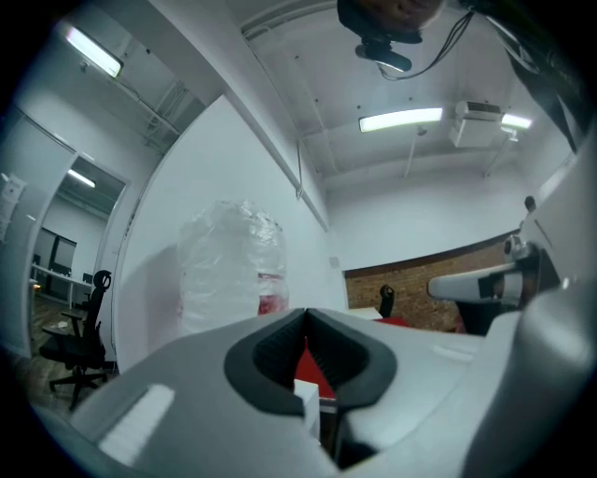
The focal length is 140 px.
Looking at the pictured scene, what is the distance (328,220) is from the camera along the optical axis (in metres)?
2.423

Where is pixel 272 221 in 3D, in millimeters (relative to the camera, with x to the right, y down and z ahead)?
(-64, -40, 322)

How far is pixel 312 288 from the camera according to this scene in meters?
1.247

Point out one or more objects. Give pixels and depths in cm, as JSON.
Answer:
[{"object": "bottle", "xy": [229, 266], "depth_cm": 23.0}]

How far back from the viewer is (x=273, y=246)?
0.306 m

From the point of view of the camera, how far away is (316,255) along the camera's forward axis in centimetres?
156.1

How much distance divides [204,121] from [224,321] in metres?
0.732

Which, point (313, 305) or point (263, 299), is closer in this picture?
point (263, 299)

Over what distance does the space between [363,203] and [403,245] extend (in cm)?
99.0

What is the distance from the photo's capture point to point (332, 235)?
94.42 inches

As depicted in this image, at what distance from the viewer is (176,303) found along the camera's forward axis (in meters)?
0.278

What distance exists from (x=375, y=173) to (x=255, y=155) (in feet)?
7.538

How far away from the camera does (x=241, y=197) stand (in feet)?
1.987

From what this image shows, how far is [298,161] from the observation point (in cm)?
139.9

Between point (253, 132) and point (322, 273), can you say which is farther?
point (322, 273)

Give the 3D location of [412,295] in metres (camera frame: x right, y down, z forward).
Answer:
(1.760, 0.886, 1.772)

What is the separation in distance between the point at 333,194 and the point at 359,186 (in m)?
0.528

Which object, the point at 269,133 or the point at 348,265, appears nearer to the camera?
the point at 269,133
